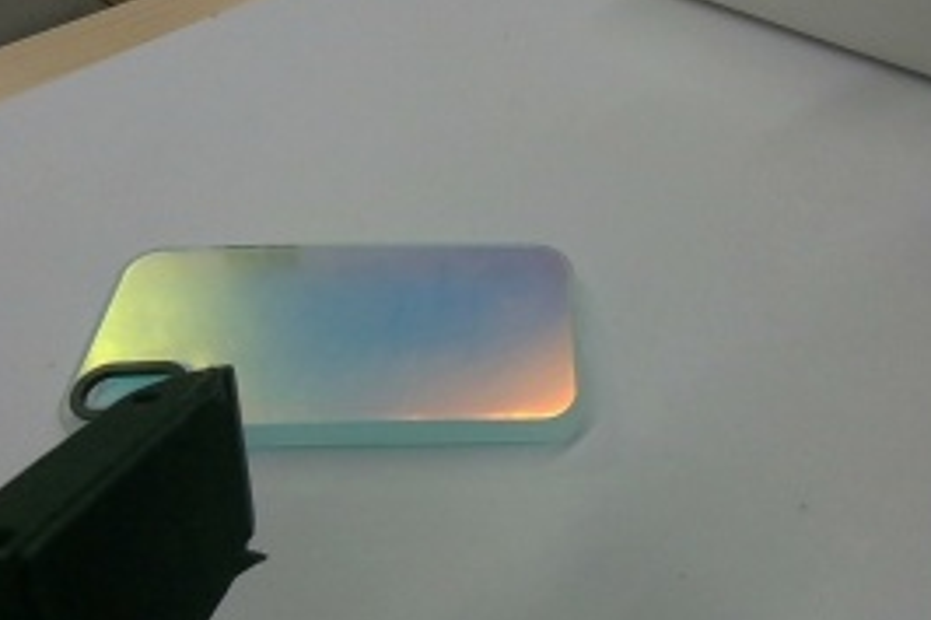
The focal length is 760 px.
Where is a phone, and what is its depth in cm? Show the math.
Location: (390, 345)
Edge pixels: (92, 345), (575, 345)
Size in pixels = 575 − 92 = 483 px
True size ≈ 14.8 cm
Distance = focal length × true size ÷ size in pixels = 760 × 14.8 ÷ 483 = 23.3 cm
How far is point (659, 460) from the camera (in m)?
0.211
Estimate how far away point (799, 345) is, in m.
0.240
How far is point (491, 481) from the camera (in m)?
0.206
